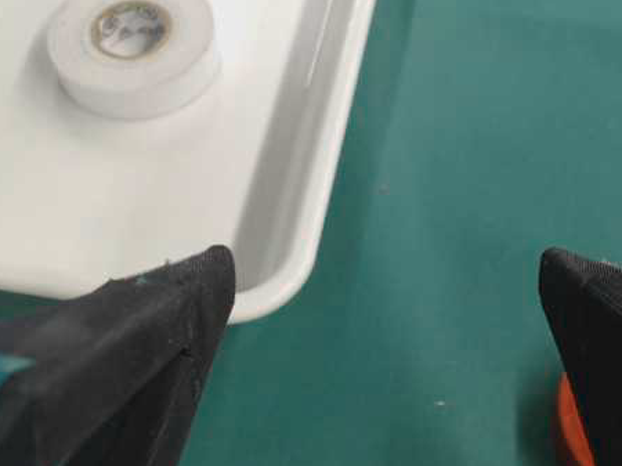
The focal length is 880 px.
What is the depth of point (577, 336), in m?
0.145
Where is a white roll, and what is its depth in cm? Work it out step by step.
Position in the image: (132, 43)
Endpoints: (52, 58), (213, 33)
Apparent span = √((213 - 52)² + (58 - 33)²) = 163 px
Physical span ≈ 7.3 cm
Depth = focal length · physical span / apparent span = 880 · 7.3 / 163 = 39.4 cm
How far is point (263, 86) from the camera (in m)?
0.416
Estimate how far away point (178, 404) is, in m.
0.138
